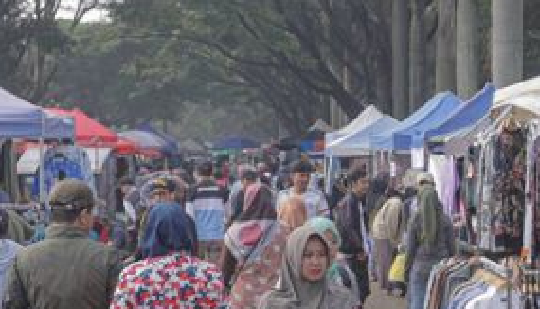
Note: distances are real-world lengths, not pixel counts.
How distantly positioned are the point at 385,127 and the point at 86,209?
21.1 metres

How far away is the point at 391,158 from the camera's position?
27.1 metres

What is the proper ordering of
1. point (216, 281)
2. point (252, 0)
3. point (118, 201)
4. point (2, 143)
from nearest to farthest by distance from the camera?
point (216, 281), point (2, 143), point (118, 201), point (252, 0)

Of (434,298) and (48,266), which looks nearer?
(48,266)

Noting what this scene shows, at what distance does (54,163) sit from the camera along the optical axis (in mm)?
18729

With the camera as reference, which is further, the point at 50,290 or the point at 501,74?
the point at 501,74

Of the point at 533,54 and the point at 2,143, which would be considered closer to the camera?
the point at 2,143

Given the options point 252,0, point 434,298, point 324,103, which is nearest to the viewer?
point 434,298

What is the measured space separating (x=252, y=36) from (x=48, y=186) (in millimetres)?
27955

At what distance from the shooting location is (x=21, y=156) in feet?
92.5

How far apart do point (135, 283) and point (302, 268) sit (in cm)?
85

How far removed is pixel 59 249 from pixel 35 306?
293 millimetres

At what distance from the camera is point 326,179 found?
33179mm

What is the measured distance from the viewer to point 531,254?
10599 millimetres

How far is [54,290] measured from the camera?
710cm

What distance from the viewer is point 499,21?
2190 cm

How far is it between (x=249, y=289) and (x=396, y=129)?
12949 mm

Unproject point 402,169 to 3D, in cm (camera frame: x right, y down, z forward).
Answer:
(245, 28, 2773)

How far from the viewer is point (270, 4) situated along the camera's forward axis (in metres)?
45.0

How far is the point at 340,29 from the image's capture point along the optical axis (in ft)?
154

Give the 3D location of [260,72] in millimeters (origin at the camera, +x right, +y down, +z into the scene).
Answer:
(-361, -3101, 56703)

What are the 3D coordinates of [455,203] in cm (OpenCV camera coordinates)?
(232, 61, 1874)

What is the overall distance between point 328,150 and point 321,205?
46.1ft
